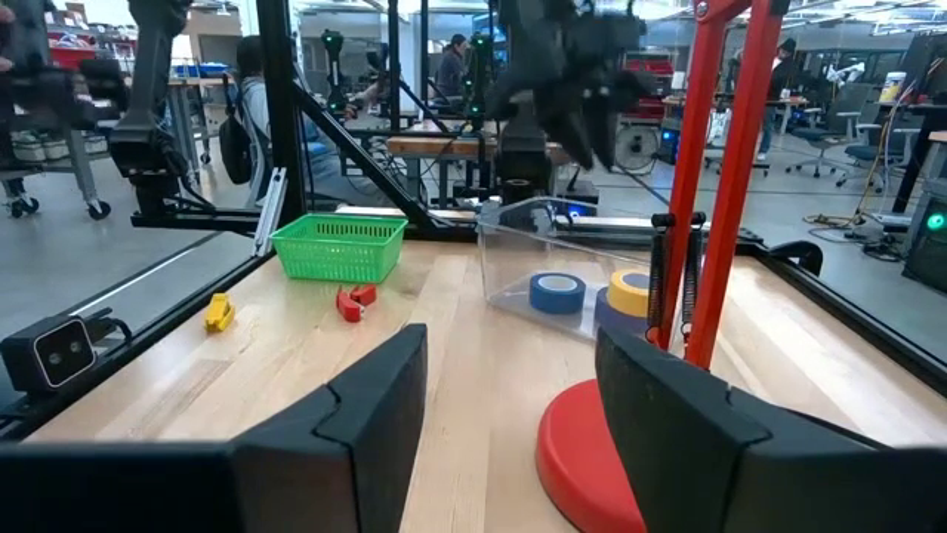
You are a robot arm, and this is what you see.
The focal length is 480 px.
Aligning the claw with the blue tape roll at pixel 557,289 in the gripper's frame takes 8 cm to the right and 15 cm down.
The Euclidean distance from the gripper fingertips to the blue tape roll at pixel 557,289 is 41 cm.
